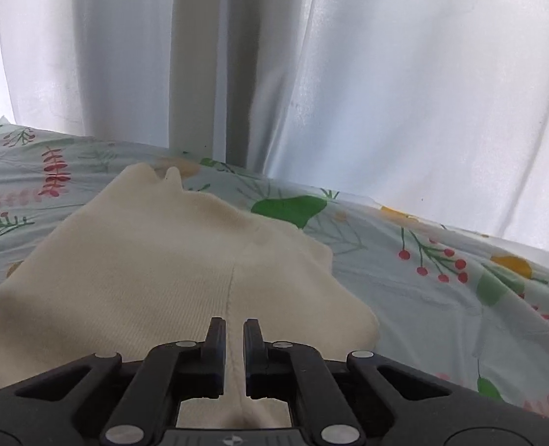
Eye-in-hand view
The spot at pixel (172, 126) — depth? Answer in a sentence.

I'd estimate 0.469 meters.

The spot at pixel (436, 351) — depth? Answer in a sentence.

I'd estimate 0.247 meters.

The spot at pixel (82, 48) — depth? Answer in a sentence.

I'd estimate 0.436 meters.

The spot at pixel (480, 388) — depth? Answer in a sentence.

I'd estimate 0.217 meters.

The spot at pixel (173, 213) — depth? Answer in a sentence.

I'd estimate 0.282 meters.

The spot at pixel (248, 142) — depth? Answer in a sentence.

I'd estimate 0.479 meters.

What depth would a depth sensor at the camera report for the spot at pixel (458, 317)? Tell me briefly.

Looks like 0.279 meters.

